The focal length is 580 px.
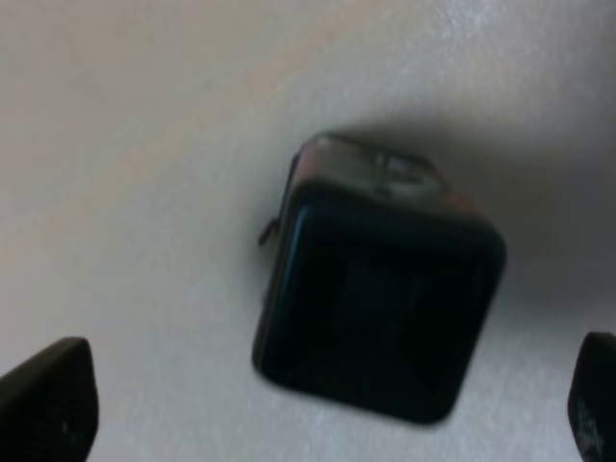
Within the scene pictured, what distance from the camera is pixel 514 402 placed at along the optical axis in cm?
17.0

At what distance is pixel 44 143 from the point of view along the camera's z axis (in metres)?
0.17

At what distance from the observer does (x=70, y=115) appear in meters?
0.17

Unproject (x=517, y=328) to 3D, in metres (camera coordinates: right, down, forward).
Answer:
(0.059, 0.029, 0.167)

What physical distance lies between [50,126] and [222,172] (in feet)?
0.17

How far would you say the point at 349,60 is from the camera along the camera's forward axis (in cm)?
16.1

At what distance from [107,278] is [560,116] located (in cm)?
13.6

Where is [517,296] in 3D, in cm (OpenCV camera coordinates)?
(5.9, 1.9, 16.5)

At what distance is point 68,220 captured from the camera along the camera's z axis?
6.82 inches

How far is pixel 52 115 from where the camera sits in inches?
6.60

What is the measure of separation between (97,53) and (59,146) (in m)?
0.03

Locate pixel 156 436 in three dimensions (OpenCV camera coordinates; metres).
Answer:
(-0.047, 0.065, 0.183)

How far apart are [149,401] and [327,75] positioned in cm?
11.1

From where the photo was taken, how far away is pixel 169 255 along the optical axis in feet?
0.57

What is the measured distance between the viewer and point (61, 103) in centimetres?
16.7

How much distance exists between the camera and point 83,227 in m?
0.17

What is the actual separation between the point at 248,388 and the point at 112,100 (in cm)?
9.3
